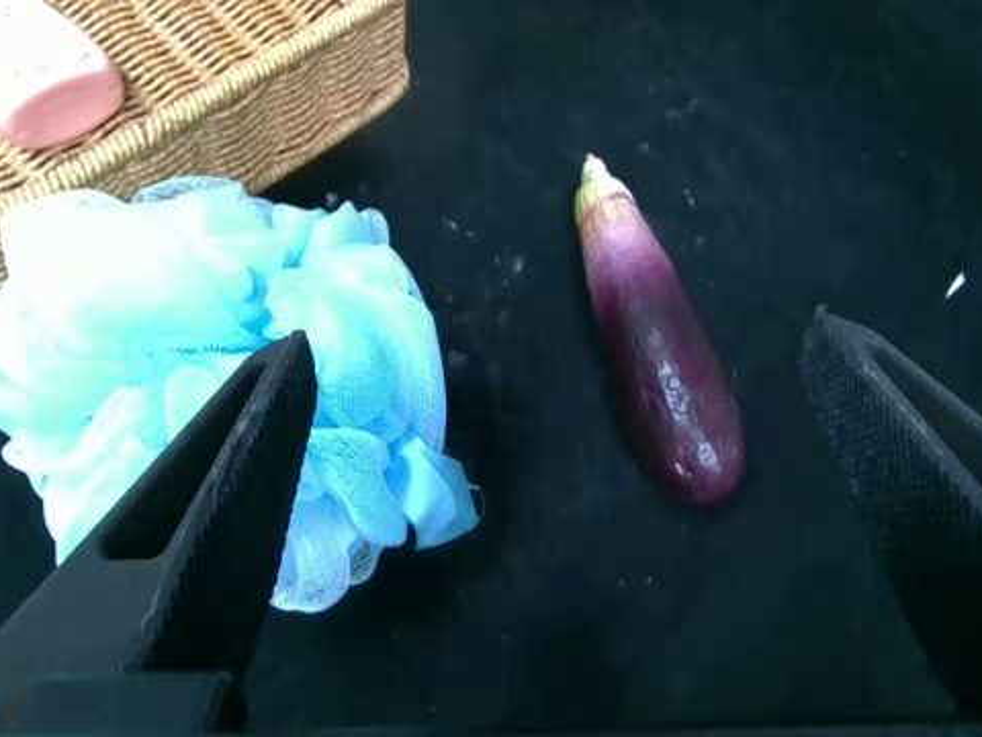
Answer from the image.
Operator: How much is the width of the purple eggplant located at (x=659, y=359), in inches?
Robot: 1.5 in
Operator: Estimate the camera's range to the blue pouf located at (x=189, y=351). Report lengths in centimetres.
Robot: 16.6 cm
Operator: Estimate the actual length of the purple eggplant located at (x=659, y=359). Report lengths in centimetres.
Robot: 16.0 cm
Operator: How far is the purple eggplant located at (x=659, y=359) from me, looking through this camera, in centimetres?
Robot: 26.2 cm
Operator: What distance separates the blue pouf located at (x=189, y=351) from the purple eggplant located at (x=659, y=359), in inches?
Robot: 6.7 in
